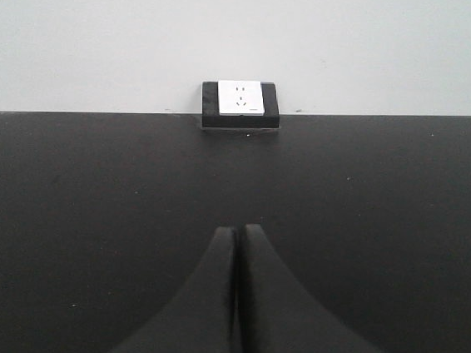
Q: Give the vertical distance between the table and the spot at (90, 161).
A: 0.000 m
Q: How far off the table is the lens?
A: 0.262 m
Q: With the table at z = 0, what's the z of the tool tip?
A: 0.187 m
